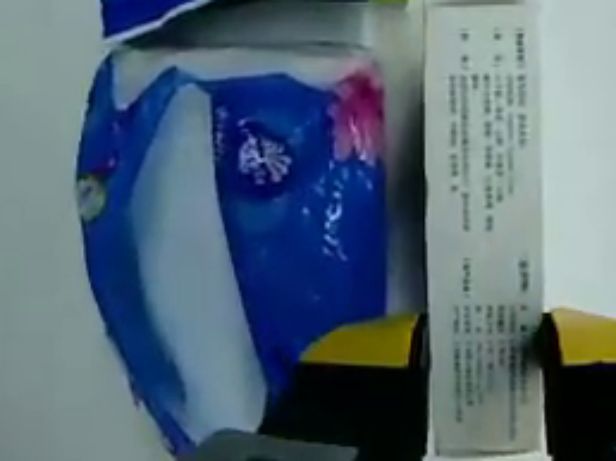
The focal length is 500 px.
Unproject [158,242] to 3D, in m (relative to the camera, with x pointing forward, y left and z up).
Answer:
(0.129, 0.039, -0.005)

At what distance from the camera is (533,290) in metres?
0.105

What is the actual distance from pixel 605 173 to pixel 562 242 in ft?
0.101

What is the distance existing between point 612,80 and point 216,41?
15.0 cm

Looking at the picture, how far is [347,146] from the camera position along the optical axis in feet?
0.440

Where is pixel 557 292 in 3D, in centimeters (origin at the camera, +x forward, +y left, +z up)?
(17.0, -8.9, -2.6)

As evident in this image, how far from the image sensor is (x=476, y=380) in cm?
10.5

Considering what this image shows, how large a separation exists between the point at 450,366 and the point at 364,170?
0.189 ft

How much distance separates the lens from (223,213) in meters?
0.126

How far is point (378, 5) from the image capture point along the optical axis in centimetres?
16.6

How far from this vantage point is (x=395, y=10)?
165 mm

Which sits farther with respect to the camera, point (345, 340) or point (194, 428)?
point (194, 428)

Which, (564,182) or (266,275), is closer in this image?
(266,275)

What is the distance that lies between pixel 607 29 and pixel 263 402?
173 mm

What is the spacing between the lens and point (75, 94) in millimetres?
194

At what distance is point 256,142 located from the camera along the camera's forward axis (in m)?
0.126

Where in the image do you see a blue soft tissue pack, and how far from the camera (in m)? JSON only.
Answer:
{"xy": [232, 235], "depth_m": 0.126}

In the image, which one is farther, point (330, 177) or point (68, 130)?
point (68, 130)

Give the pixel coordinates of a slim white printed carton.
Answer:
[488,175]
